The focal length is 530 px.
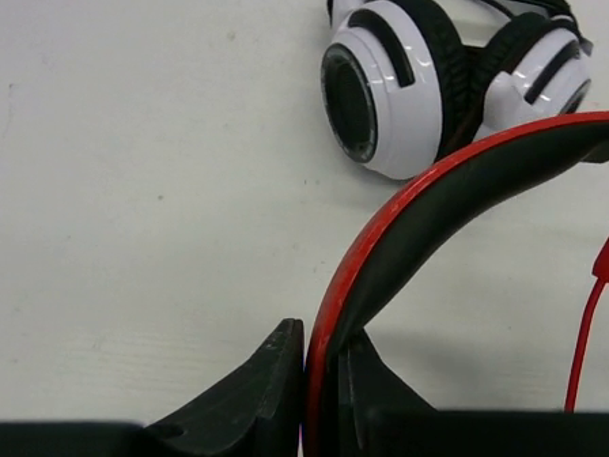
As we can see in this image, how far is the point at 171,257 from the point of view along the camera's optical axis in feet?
1.01

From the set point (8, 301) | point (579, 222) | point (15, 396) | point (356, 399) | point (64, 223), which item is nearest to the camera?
point (356, 399)

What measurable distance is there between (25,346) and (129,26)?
22.2 cm

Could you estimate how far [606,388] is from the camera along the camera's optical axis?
0.941 feet

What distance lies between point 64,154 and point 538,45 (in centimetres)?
27.4

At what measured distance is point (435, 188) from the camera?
124mm

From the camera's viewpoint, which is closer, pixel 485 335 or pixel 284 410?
pixel 284 410

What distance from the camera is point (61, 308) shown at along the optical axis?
291mm

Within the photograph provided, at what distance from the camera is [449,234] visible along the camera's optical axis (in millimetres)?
130

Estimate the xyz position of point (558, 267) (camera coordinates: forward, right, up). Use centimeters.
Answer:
(31.9, 15.8, -2.4)

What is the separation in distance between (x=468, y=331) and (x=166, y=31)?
0.28m

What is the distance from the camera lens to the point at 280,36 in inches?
15.12

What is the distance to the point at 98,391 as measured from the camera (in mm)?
273

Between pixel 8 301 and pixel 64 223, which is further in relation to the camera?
pixel 64 223

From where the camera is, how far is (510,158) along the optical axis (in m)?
0.13

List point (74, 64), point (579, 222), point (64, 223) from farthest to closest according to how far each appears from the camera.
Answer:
point (74, 64) > point (579, 222) > point (64, 223)

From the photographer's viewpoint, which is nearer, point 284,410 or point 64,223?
point 284,410

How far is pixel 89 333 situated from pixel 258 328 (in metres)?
0.09

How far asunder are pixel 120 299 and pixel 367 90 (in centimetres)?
17.3

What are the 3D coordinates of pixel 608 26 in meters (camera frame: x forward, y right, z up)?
(0.412, 0.239, 0.159)

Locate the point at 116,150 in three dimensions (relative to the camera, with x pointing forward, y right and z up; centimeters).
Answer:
(33.6, -11.4, 4.7)

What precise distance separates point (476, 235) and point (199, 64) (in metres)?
0.21

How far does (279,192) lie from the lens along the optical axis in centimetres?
33.0
